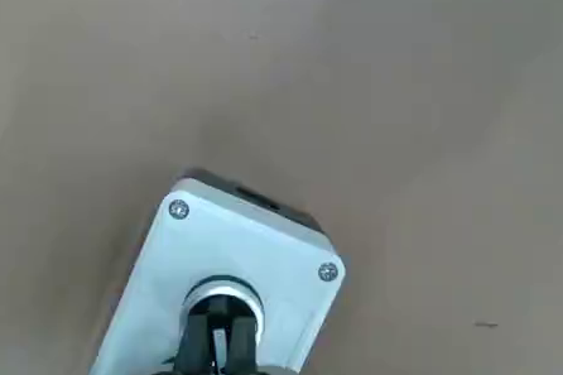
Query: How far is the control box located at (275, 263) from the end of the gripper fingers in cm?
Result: Straight-line range from the fingertips to the control box located at (275, 263): 3.1 cm.
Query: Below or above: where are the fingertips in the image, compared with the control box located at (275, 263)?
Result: The fingertips appear below the control box located at (275, 263) in the image.
